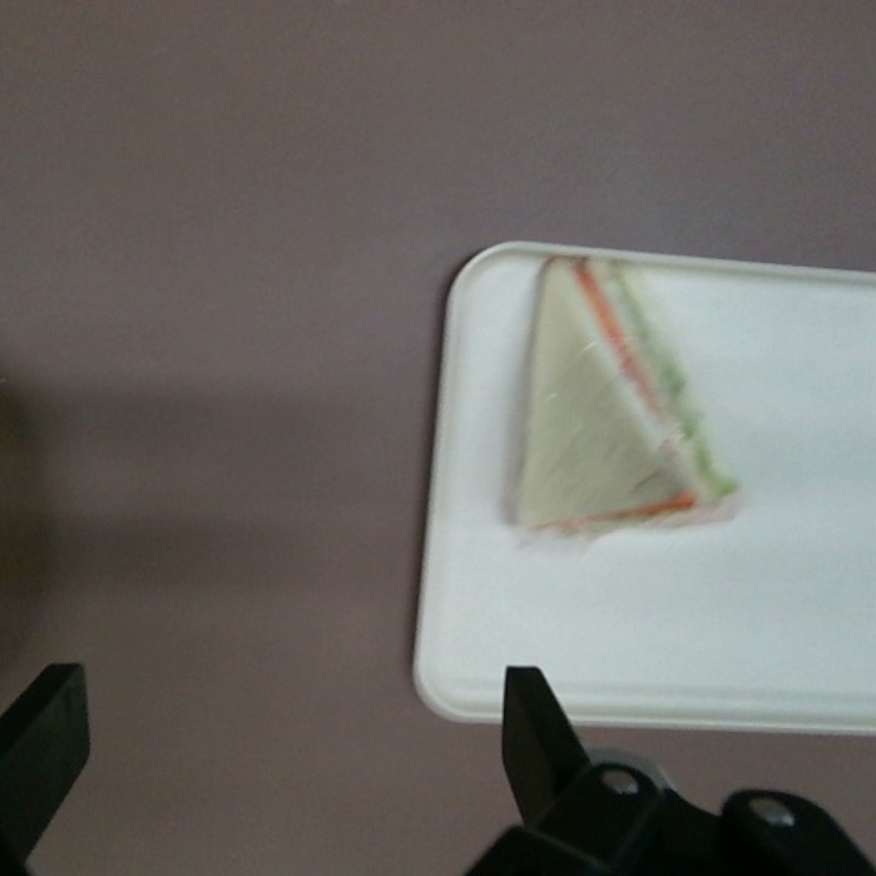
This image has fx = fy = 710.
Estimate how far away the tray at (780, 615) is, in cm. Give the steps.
True size ≈ 27.3 cm
Edge pixels: (672, 724), (687, 259)
Size in the image = √((687 - 672)² + (724 - 259)²) = 465 px
Distance from the camera = focal length · true size / size in the image = 710 · 27.3 / 465 = 41.7 cm
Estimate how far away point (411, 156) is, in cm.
37.0
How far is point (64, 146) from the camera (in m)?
0.359
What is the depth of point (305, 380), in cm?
38.4
